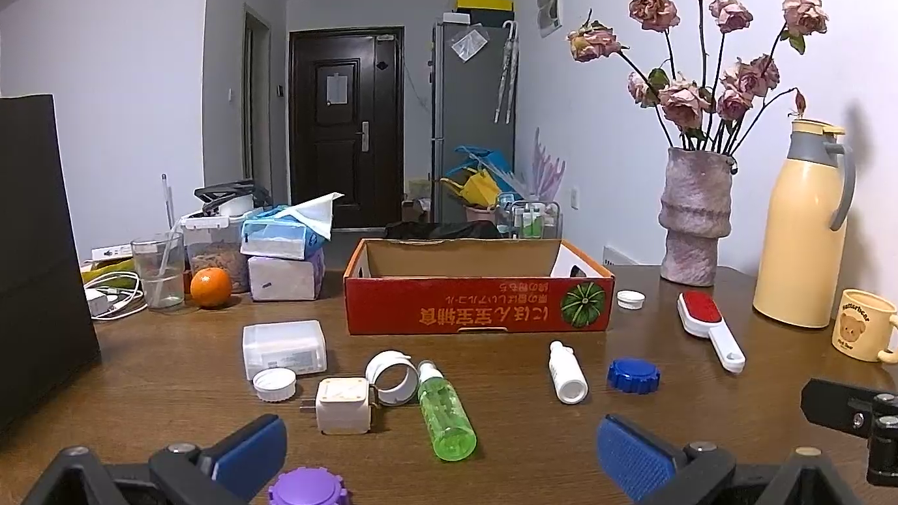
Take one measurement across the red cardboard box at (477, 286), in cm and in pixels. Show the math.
Actual size ≈ 32.5 cm
Edges: (344, 286), (613, 286)
Apparent size = 613 - 344 = 269 px
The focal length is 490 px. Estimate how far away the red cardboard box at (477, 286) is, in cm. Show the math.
Depth = focal length · actual size / apparent size = 490 · 32.5 / 269 = 59.2 cm
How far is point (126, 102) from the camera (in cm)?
238.4
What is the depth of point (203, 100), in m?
2.525
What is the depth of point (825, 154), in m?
0.534
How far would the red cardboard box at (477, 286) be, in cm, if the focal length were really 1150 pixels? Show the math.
Depth = focal length · actual size / apparent size = 1150 · 32.5 / 269 = 138.9 cm
